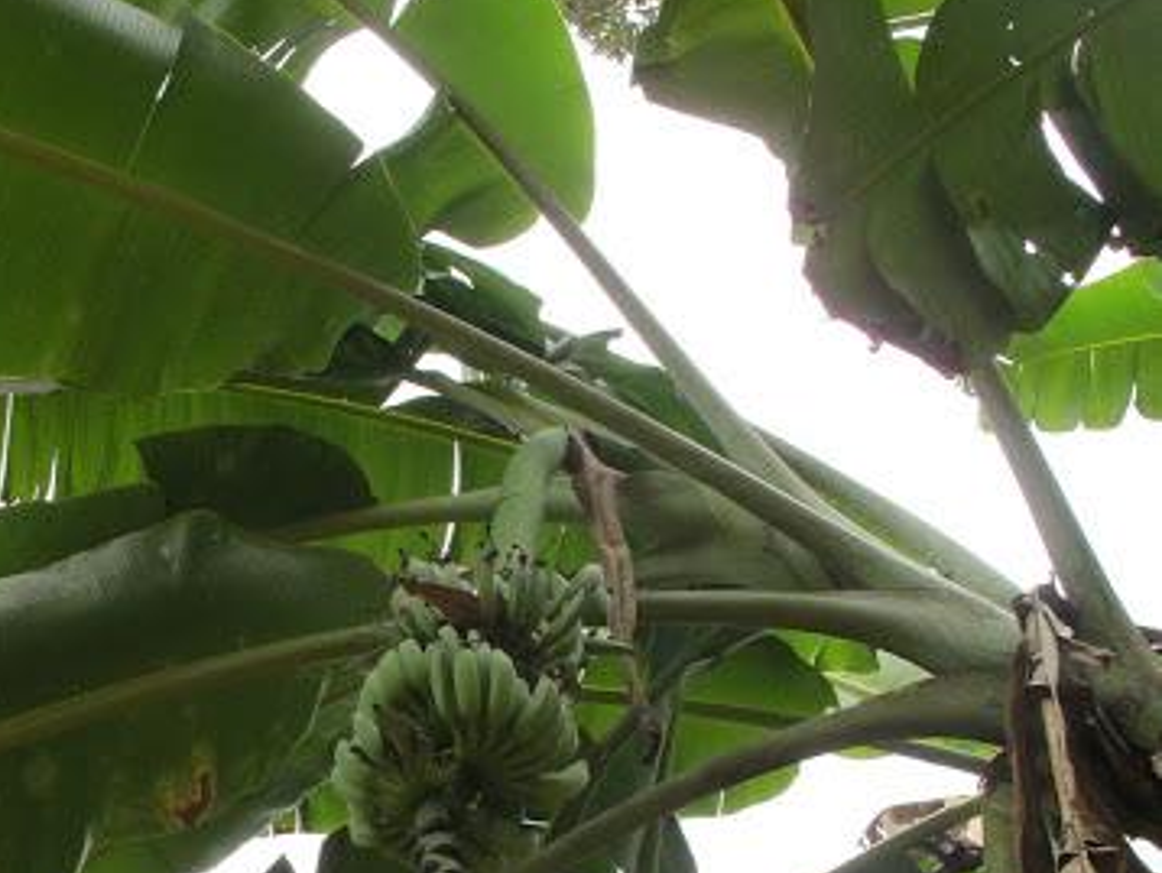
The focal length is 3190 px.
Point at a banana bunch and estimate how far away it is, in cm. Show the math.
Position in the image: (456, 744)
Endpoints: (335, 757), (576, 731)
Span in pixels = √((576 - 335)² + (757 - 731)²) = 242 px
Physical span ≈ 29.0 cm
Depth = focal length · physical span / span in pixels = 3190 · 29.0 / 242 = 382.3 cm
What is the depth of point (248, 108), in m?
5.18
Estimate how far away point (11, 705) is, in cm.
496.6
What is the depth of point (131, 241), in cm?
528.5
